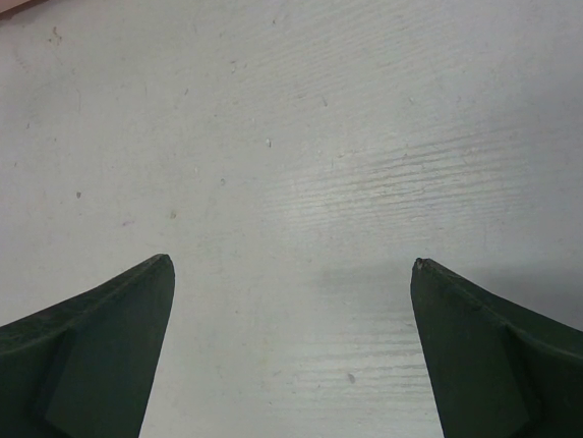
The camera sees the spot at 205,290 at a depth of 26.9 cm.
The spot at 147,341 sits 12.5 cm from the camera.
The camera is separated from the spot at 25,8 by 36.0 cm.
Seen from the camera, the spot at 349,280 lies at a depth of 22.4 cm.
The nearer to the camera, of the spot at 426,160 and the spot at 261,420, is the spot at 426,160.
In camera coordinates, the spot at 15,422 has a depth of 6.8 cm.
